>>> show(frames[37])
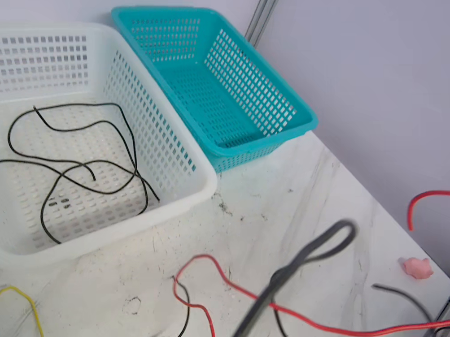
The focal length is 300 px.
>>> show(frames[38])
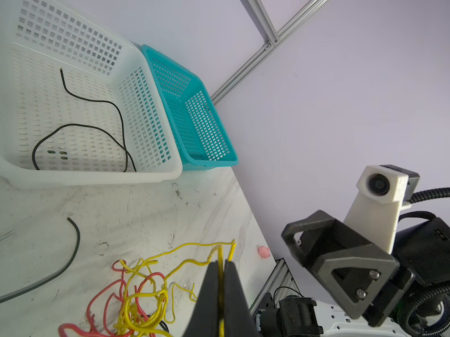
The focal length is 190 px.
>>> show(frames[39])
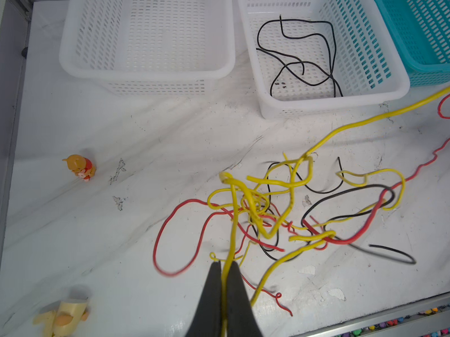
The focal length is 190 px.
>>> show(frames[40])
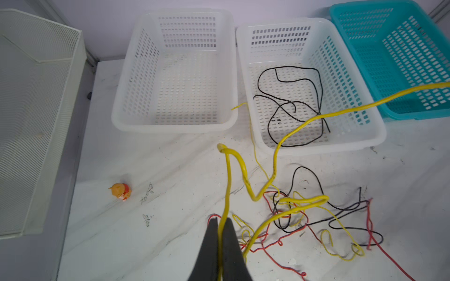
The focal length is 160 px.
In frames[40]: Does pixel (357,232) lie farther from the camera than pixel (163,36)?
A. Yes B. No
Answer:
B
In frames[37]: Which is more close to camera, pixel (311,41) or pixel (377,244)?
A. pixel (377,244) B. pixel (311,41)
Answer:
A
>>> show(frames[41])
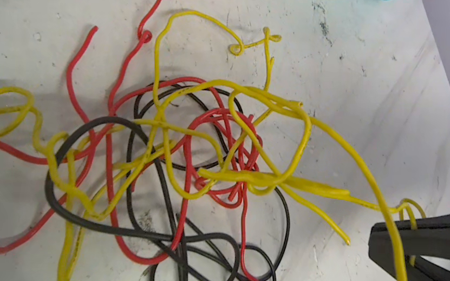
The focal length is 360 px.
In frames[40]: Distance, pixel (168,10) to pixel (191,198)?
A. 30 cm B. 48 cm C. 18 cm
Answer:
B
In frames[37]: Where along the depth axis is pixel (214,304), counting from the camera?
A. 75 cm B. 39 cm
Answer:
B
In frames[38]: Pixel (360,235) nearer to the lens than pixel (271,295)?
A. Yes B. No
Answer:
A
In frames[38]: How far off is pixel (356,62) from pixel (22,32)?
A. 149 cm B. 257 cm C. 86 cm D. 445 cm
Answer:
C
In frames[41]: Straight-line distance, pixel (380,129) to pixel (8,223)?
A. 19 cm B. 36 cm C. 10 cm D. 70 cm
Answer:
B
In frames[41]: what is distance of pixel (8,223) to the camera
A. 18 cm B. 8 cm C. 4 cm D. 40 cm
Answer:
A
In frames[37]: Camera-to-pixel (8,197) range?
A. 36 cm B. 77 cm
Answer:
A
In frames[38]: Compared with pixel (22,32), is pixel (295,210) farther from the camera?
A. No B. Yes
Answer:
B
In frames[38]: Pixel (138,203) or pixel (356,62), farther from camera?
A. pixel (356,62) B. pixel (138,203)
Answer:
A
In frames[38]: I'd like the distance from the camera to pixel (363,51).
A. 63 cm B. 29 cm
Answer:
A
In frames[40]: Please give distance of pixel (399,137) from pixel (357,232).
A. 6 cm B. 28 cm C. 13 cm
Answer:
B
